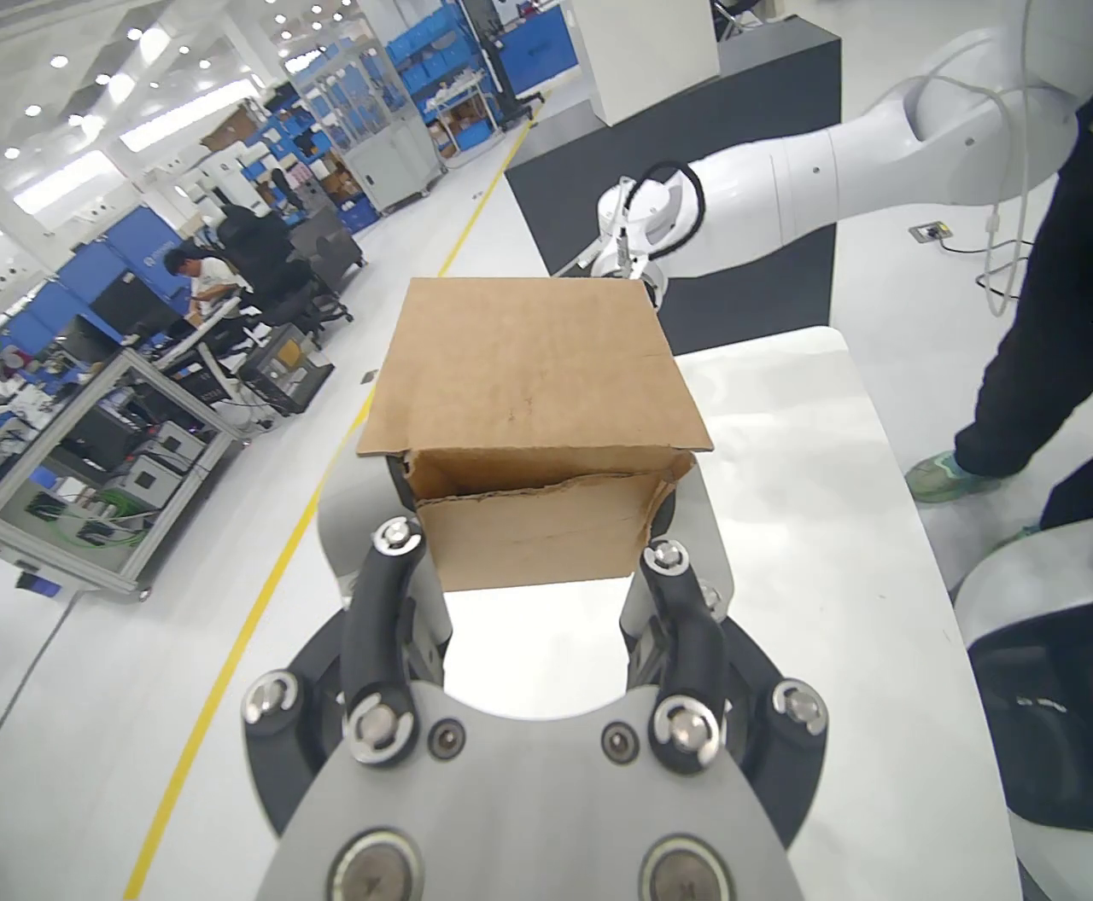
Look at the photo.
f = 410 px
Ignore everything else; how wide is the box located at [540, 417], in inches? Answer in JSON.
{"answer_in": 3.3}
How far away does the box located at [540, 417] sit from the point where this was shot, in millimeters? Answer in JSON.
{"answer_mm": 98}
